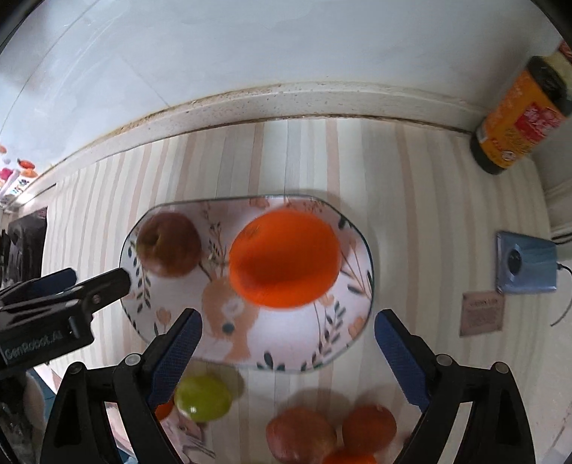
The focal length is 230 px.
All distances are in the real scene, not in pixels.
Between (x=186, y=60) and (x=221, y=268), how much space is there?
22.1 cm

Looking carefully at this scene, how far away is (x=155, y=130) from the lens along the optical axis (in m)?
0.266

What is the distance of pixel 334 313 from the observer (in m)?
0.196

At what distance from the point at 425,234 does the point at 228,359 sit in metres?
0.229

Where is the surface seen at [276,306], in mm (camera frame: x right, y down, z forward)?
(-7, 53, 160)

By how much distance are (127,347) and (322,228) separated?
297mm

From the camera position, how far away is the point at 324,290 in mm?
161

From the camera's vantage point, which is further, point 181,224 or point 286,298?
point 181,224

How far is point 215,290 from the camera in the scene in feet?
0.726

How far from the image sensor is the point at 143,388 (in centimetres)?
5.4

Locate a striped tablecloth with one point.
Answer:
(420, 218)

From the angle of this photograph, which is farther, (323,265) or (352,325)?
(352,325)

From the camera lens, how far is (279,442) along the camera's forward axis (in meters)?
0.143

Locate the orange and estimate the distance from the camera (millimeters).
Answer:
(284,257), 146 millimeters

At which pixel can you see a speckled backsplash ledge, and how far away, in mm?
[289,102], 233 mm

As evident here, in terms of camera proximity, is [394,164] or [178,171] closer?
[394,164]

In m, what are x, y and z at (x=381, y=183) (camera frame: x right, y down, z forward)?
(0.099, -0.052, 0.224)

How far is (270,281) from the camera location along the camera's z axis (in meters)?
0.148

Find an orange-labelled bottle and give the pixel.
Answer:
(522, 120)

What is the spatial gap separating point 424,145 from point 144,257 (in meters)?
0.318

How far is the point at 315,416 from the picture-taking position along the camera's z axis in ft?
0.528
